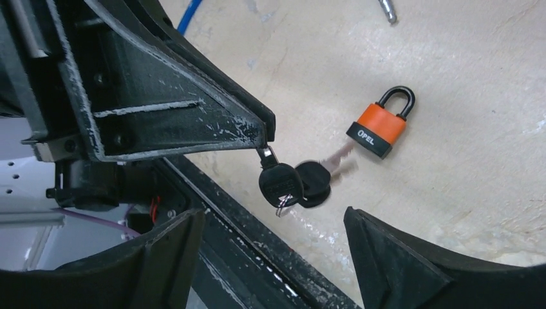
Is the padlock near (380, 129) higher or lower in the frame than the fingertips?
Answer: higher
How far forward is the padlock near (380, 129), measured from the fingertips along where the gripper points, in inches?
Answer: 5.0 inches
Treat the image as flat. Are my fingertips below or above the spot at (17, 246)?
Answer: above
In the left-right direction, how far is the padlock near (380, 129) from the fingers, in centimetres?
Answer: right: 10.3 centimetres
